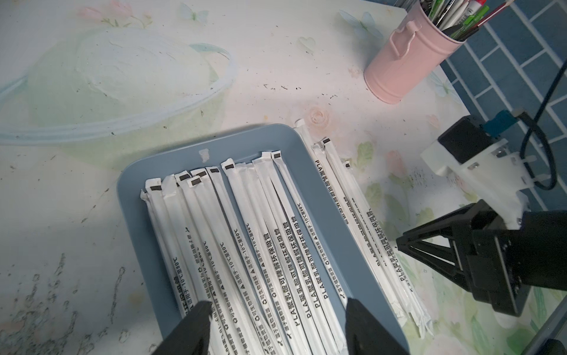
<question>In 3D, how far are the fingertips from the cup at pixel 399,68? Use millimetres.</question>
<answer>About 386 mm</answer>
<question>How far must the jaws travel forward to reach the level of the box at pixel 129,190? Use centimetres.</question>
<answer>About 9.1 cm</answer>
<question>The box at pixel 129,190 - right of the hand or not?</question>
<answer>No</answer>
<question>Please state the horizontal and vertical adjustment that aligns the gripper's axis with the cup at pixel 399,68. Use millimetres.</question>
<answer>201 mm to the right / 107 mm up</answer>
